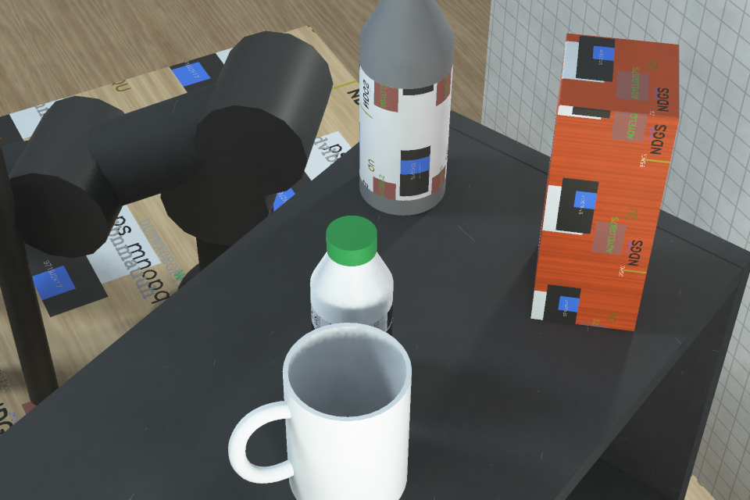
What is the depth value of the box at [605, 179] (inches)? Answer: 33.0 in
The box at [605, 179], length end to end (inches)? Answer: 7.8 in
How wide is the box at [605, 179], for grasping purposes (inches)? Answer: 2.8 in
